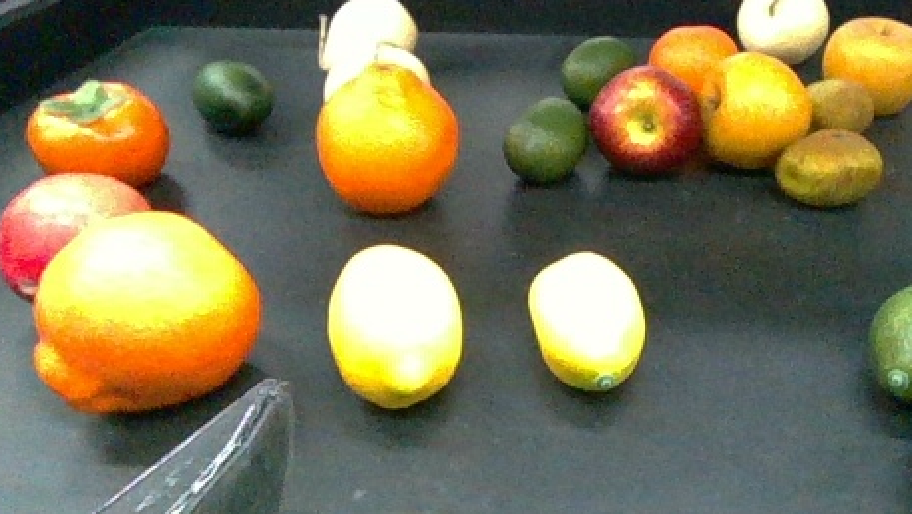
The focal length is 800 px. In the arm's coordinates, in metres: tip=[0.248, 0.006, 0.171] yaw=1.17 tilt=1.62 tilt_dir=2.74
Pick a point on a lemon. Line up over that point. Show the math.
Lemon: pixel (395, 323)
Going straight down, the gripper lands: below the image
Gap right in the image ≈ -0.085 m
Gap up in the image ≈ 0.239 m
Image right, in the arm's axes = (cos(yaw), sin(yaw)) = (cos(1.17), sin(1.17)) = (0.390, 0.921)
Image up, in the arm's axes = (-sin(yaw), cos(yaw)) = (-0.921, 0.390)
Move = gap right × image right + gap up × image up = -0.085 × (0.390, 0.921) + 0.239 × (-0.921, 0.390) = (-0.253, 0.015) m
Goal = tip + move = (0.248, 0.006) + (-0.253, 0.015) = (-0.005, 0.021) m
Length of the move = √((-0.253)² + 0.015²) = 0.253 m
Already lined up (within 0.02 m)? 0.253 ≥ 0.02, so no
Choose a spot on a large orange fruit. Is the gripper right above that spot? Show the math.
Large orange fruit: pixel (148, 311)
Going straight down, the gripper lands: below the image
Gap right in the image ≈ -0.193 m
Gap up in the image ≈ 0.223 m
Image right, in the arm's axes = (cos(yaw), sin(yaw)) = (cos(1.17), sin(1.17)) = (0.390, 0.921)
Image up, in the arm's axes = (-sin(yaw), cos(yaw)) = (-0.921, 0.390)
Move = gap right × image right + gap up × image up = -0.193 × (0.390, 0.921) + 0.223 × (-0.921, 0.390) = (-0.281, -0.091) m
Goal = tip + move = (0.248, 0.006) + (-0.281, -0.091) = (-0.033, -0.085) m
Length of the move = √((-0.281)² + (-0.091)²) = 0.295 m
Lined up (within 0.02 m)? 0.295 ≥ 0.02, so no
